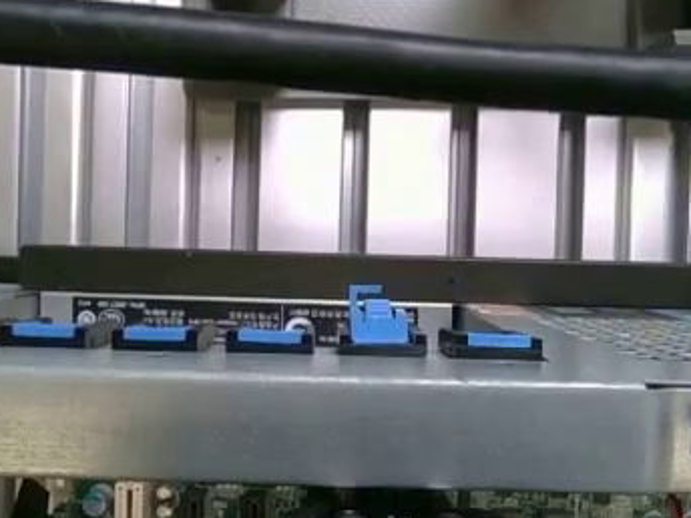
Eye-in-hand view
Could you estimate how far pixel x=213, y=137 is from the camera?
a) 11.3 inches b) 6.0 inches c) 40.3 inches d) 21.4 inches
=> a) 11.3 inches
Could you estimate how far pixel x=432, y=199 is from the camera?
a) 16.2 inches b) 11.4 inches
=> b) 11.4 inches
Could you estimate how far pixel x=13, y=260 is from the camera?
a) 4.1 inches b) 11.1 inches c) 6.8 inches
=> b) 11.1 inches
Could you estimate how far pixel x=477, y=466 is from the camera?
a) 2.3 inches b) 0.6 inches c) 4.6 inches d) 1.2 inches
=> c) 4.6 inches
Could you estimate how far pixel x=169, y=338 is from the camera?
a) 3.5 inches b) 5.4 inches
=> b) 5.4 inches
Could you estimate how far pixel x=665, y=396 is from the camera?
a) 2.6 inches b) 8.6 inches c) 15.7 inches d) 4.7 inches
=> d) 4.7 inches
